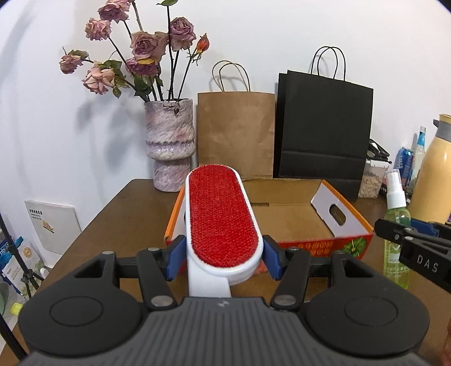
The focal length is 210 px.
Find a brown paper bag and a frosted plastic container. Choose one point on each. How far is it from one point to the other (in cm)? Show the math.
Brown paper bag: pixel (235, 122), depth ≈ 53.1 cm
Frosted plastic container: pixel (375, 171), depth ≈ 51.6 cm
Offset in the image plane ≈ 44.2 cm
Depth offset = 53.1 - 51.6 = 1.5 cm
Straight-line distance = √(offset in the image plane² + depth offset²) = √(44.2² + 1.5²) = 44.2 cm
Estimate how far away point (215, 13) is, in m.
0.45
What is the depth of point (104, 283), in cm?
6.2
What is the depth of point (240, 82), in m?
0.54
